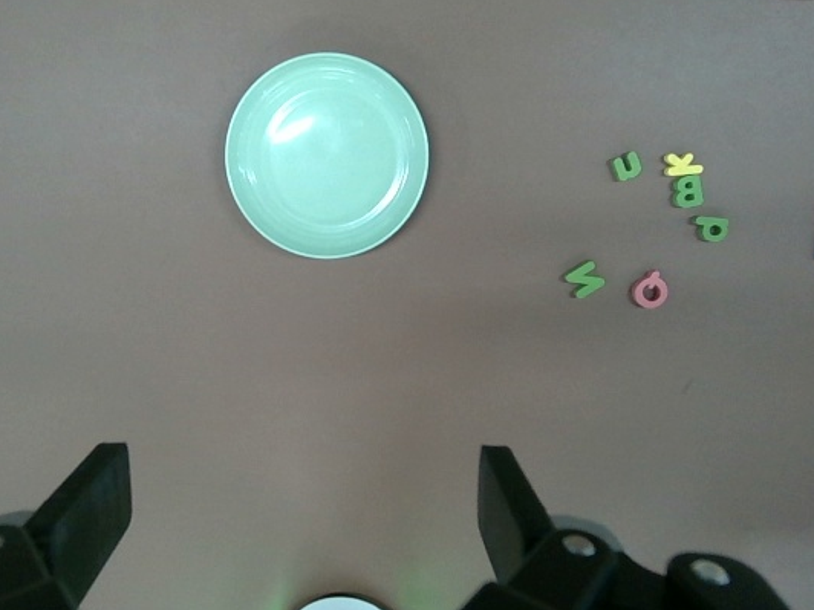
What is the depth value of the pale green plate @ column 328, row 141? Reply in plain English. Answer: Close to 59.5 centimeters.
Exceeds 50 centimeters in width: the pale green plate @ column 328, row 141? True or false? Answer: false
